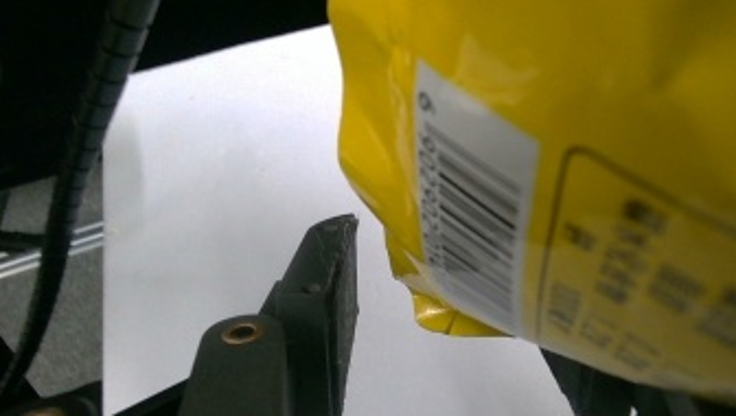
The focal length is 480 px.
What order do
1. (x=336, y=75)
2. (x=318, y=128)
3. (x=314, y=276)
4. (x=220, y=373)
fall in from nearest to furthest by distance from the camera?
(x=220, y=373)
(x=314, y=276)
(x=318, y=128)
(x=336, y=75)

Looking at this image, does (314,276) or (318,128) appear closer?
(314,276)

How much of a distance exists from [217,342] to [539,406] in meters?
0.142

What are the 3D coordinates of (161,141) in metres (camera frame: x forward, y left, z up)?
(0.309, 0.128, 0.041)

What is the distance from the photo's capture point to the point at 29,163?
1.155 m

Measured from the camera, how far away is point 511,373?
179mm

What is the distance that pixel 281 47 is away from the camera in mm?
364

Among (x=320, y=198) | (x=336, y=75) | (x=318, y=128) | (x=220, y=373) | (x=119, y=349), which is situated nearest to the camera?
(x=220, y=373)

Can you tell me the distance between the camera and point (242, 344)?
70 mm

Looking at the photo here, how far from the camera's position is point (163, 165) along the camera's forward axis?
0.961 ft

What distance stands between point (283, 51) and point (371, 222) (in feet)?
0.596

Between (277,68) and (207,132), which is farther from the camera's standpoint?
(277,68)

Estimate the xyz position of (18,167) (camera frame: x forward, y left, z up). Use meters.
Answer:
(1.161, 0.802, 0.092)

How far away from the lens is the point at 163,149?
302 millimetres

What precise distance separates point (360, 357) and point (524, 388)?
0.066 metres

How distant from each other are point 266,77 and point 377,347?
22.0cm

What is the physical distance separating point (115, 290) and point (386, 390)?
14.3 cm

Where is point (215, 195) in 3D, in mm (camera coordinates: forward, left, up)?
(270, 83, 6)

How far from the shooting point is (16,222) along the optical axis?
4.040ft

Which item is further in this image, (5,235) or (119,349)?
(5,235)

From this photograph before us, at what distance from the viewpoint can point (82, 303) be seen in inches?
43.45

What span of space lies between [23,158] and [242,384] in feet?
4.378

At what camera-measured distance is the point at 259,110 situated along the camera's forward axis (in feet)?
1.036
